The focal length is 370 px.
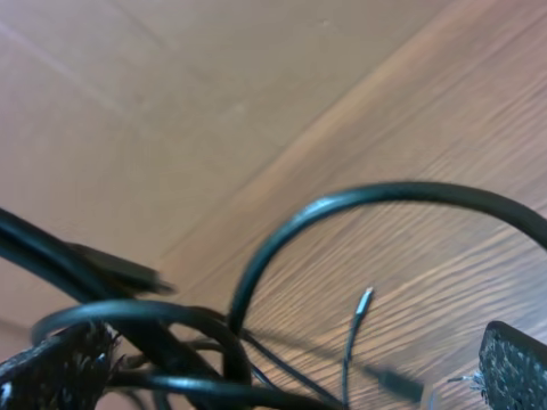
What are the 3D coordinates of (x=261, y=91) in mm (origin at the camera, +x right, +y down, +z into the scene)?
(-18, -184, 603)

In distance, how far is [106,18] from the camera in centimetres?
52.9

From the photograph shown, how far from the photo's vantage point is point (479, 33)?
442mm

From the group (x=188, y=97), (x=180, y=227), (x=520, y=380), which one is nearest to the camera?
(x=520, y=380)

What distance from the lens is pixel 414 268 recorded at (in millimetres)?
339

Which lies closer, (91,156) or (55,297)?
(91,156)

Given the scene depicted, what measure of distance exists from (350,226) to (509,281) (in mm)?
190

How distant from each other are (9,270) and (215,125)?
22.85 inches

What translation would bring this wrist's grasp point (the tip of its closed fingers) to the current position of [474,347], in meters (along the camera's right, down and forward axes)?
(0.143, 0.073, 0.170)

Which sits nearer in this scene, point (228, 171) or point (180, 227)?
point (228, 171)

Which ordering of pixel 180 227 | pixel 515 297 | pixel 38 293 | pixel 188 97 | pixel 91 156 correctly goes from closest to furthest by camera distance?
pixel 515 297 < pixel 188 97 < pixel 91 156 < pixel 180 227 < pixel 38 293

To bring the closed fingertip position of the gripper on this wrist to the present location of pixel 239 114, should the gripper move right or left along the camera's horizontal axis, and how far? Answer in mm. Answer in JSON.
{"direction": "left", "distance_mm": 62}

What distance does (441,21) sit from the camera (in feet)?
1.684

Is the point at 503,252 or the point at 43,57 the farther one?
the point at 43,57

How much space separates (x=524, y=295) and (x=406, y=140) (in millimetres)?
234

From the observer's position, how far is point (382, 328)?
33.1 cm

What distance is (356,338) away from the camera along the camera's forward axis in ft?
1.141

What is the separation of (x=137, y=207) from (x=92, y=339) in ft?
2.275

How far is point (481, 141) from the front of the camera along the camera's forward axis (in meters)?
0.354

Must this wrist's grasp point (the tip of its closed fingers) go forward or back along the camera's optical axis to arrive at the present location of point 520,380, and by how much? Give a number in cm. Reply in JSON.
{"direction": "back", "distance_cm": 2.0}

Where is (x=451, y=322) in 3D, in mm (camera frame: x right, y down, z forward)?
(144, 95, 287)

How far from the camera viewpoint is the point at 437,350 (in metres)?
0.285

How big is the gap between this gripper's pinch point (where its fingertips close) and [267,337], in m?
0.368

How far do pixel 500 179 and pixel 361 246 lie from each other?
15.4cm

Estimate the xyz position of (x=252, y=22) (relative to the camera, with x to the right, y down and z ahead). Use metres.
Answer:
(-0.030, -0.265, 0.537)

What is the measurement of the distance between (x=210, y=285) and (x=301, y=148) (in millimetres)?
269

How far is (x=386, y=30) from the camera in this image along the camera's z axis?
547 mm
